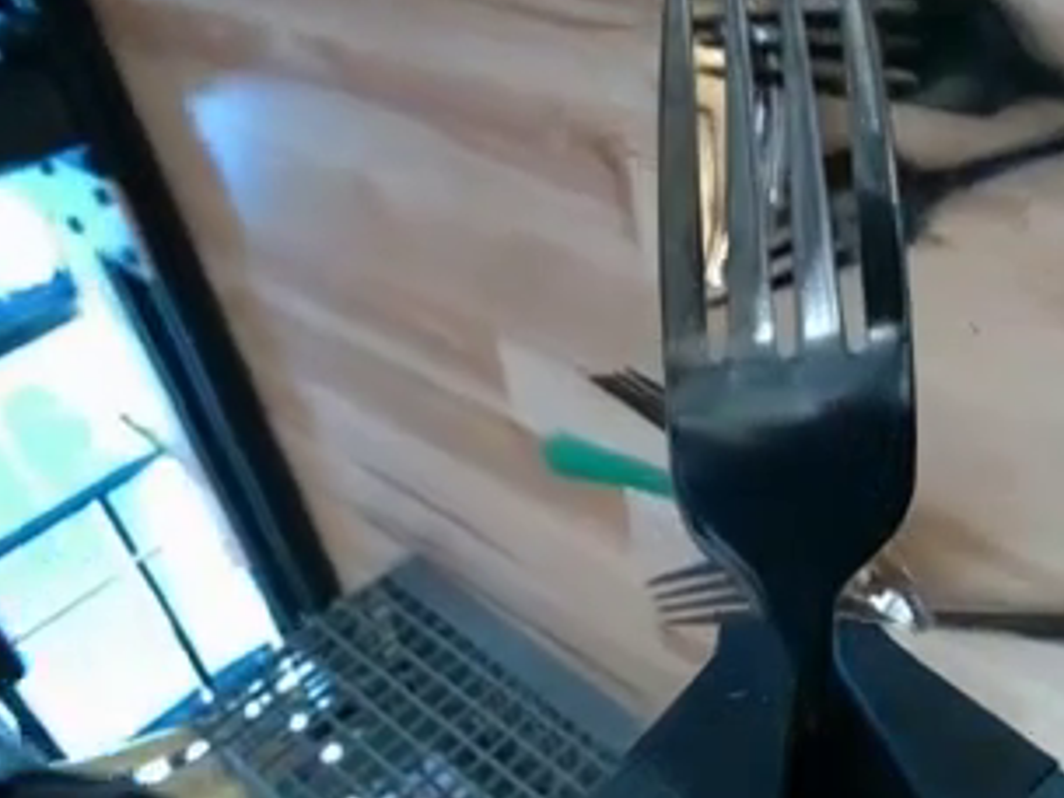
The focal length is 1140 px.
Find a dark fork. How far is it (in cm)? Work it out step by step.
Location: (789, 411)
Endpoints: (681, 500), (912, 487)
Span in pixels = sqrt((912 - 681)^2 + (500 - 487)^2) = 231 px
True span: about 2.0 cm
Depth = focal length * true span / span in pixels = 1140 * 2.0 / 231 = 9.9 cm
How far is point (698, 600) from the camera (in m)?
0.400
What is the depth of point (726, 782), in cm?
7.0
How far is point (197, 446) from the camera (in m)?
0.630
